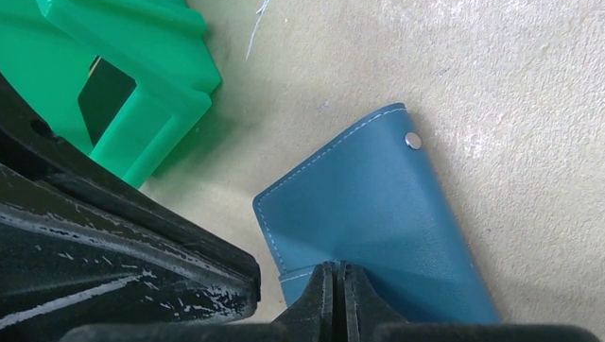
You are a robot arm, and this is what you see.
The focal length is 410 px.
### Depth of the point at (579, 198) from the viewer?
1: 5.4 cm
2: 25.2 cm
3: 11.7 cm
3: 11.7 cm

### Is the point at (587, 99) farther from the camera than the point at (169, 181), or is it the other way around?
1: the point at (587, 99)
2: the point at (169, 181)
2: the point at (169, 181)

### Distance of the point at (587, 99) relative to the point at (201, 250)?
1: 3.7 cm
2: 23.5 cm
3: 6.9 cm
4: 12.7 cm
4: 12.7 cm

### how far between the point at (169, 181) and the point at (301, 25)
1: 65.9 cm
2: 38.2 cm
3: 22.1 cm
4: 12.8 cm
4: 12.8 cm

